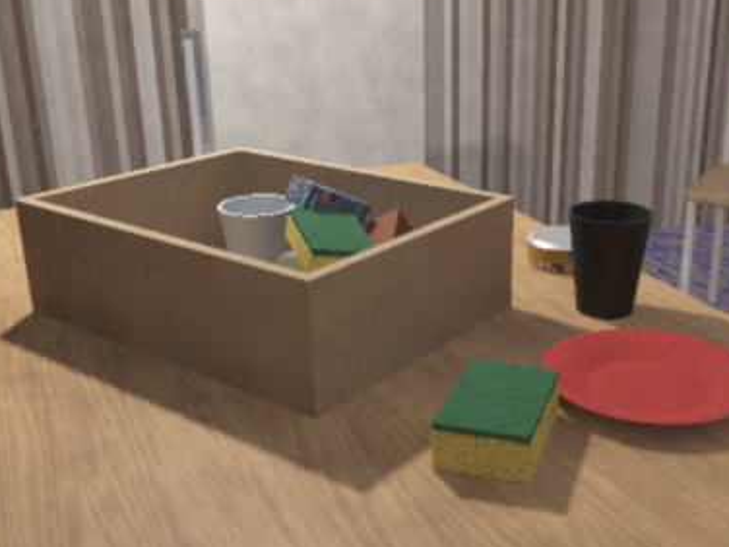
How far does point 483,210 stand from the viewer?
0.905m

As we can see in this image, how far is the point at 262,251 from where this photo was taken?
1.038 metres

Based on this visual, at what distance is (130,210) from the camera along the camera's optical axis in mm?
1072

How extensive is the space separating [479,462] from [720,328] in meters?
0.370

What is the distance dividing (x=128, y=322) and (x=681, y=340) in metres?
0.518

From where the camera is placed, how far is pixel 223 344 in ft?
2.702

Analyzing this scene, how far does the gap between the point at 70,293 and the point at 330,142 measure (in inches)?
54.06

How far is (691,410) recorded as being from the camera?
74.9 cm

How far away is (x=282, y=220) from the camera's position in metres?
1.032

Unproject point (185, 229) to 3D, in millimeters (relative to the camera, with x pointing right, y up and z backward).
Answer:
(-210, 51, -1135)

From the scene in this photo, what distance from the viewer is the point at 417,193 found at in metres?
1.010

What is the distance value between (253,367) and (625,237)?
1.241ft

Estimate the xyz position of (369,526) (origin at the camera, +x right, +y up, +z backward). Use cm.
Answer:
(0.4, -16.9, -62.9)

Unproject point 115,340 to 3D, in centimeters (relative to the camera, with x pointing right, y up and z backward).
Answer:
(-23.8, -6.4, -93.3)

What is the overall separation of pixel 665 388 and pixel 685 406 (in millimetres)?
33

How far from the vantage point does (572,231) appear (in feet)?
3.060

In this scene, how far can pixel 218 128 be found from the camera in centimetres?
216.6
